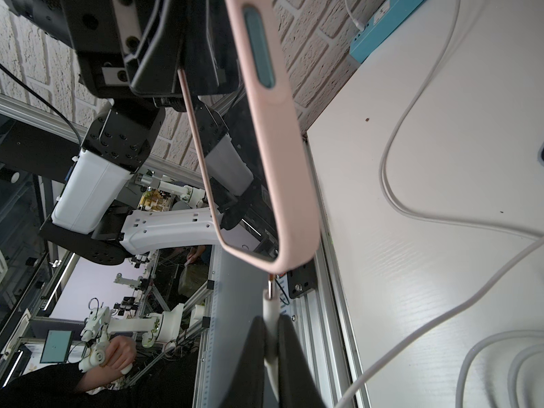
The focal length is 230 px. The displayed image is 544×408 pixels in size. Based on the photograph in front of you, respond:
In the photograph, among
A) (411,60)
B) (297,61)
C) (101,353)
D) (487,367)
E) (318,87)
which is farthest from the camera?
(101,353)

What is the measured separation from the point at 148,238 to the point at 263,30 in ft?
1.308

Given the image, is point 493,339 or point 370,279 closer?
point 493,339

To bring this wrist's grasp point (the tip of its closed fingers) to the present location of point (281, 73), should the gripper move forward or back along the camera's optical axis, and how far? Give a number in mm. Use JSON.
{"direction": "back", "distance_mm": 44}

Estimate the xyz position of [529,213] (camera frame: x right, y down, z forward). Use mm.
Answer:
(230, 7, 203)

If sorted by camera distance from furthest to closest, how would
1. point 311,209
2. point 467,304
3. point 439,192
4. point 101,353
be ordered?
point 101,353 → point 439,192 → point 467,304 → point 311,209

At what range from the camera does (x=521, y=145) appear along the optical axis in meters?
0.221

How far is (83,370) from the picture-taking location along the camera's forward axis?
671 millimetres

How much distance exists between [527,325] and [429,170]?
16.8 cm

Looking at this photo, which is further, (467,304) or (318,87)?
(318,87)

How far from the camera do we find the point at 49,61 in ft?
1.592

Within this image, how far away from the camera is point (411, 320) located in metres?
0.260

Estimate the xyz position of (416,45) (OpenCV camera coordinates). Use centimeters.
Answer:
(23.6, -24.2, 36.7)

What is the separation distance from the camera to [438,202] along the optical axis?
0.889 ft

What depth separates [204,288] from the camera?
0.811 meters

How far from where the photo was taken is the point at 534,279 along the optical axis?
190 millimetres

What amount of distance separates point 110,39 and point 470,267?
0.332 metres

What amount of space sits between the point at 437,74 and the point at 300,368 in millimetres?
400

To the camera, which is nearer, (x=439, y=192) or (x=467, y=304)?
(x=467, y=304)

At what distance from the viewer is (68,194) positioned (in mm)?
309

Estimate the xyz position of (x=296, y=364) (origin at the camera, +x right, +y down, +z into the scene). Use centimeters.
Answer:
(0.7, 4.4, 6.9)

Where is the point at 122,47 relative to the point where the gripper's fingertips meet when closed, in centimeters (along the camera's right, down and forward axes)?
(-7.1, -11.8, 1.1)

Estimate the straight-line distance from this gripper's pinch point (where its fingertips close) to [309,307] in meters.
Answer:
0.330

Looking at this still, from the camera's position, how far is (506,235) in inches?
8.36

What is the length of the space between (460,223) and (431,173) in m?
0.070

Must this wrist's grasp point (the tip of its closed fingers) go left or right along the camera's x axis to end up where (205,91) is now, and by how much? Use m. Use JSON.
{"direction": "left", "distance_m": 0.028}

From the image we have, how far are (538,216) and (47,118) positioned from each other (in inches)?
34.69
